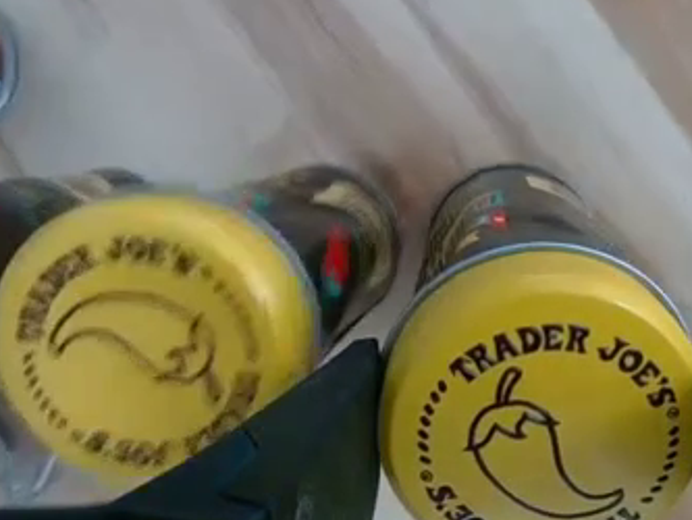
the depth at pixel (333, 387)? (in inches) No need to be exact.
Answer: 3in
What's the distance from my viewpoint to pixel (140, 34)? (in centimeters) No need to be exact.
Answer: 22cm
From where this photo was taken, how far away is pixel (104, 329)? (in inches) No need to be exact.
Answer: 4in
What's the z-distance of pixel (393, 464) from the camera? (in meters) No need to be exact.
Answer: 0.10m
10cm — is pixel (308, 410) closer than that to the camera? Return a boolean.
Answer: true
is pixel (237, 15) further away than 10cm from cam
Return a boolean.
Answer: true
